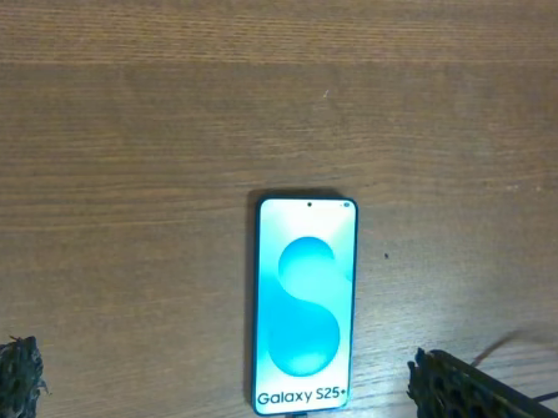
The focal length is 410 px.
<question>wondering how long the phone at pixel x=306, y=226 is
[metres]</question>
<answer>0.156</answer>
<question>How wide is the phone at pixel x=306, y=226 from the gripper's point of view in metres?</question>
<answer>0.074</answer>
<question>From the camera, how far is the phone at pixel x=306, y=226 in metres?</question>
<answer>0.288</answer>
